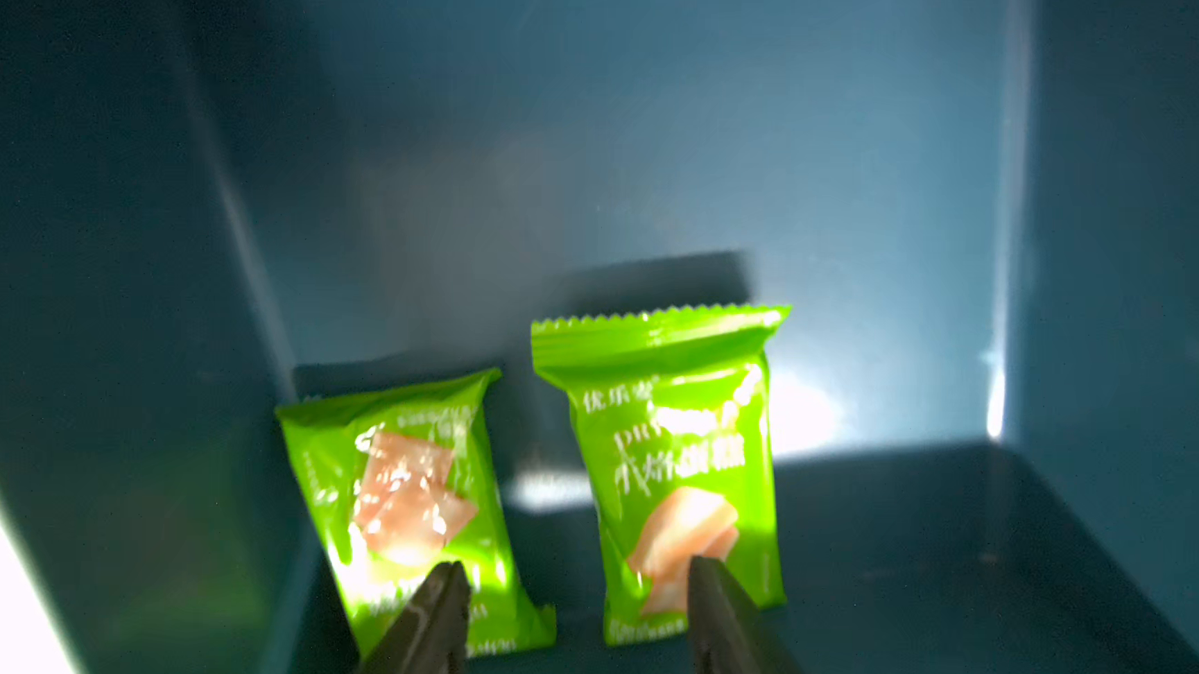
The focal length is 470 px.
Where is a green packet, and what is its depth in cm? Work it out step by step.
Pixel: (391, 453)
Opposite edges: (324, 546), (501, 506)
Size in pixels = √((501 − 324)² + (546 − 506)²) = 181 px
True size ≈ 4.3 cm
Depth = focal length × true size / size in pixels = 470 × 4.3 / 181 = 11.2 cm
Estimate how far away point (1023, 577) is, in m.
0.132
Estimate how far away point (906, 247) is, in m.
0.117
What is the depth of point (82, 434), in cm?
7.4
